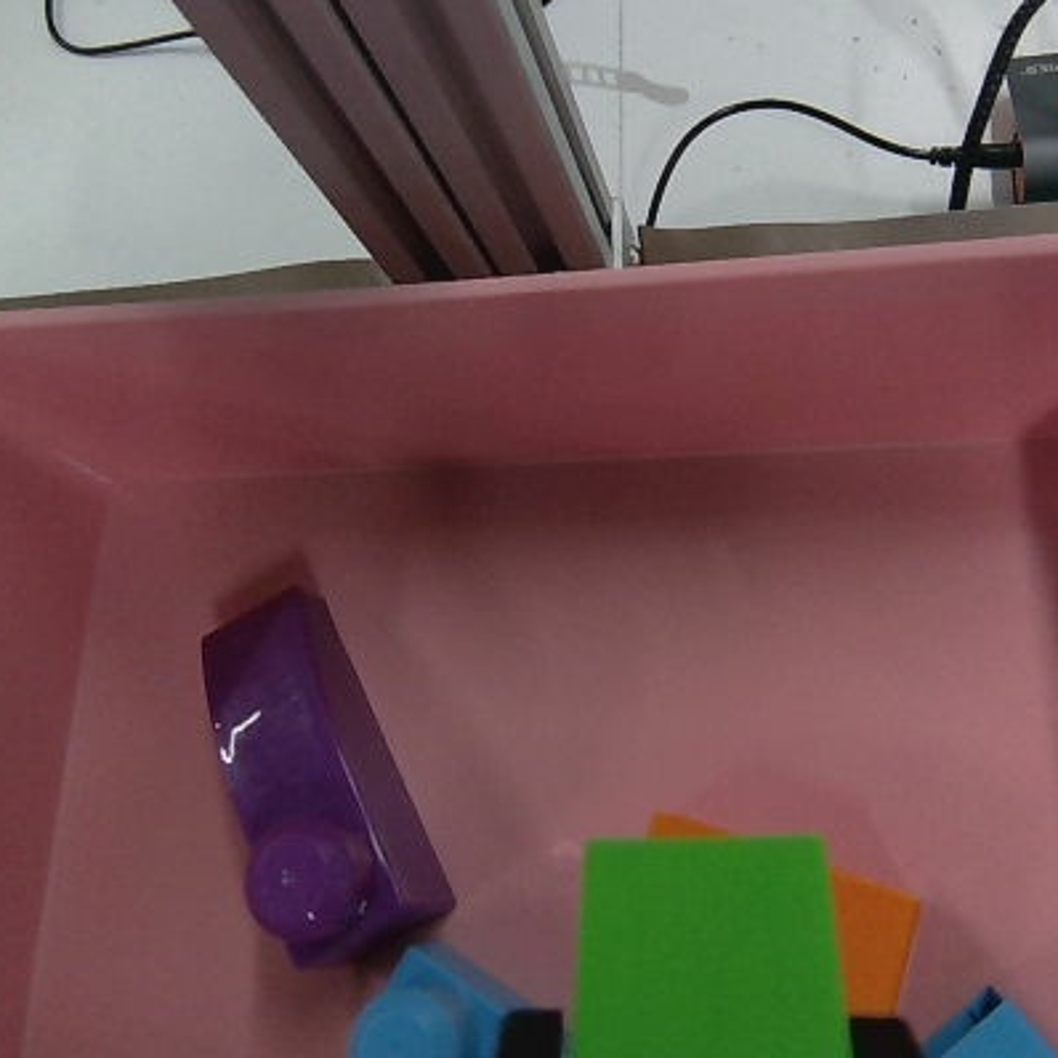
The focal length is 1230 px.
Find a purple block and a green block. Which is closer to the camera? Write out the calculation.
Purple block: pixel (315, 772), depth: about 30.3 cm
Green block: pixel (705, 947), depth: about 15.1 cm
Compare the depths: 15.1 < 30.3
Closer to the camera: green block
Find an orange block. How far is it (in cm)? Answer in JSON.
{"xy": [886, 929], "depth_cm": 27.1}
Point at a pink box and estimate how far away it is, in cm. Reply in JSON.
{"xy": [546, 392], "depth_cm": 31.7}
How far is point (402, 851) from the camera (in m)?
0.303
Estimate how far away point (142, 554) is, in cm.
37.5
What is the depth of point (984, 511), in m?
0.331
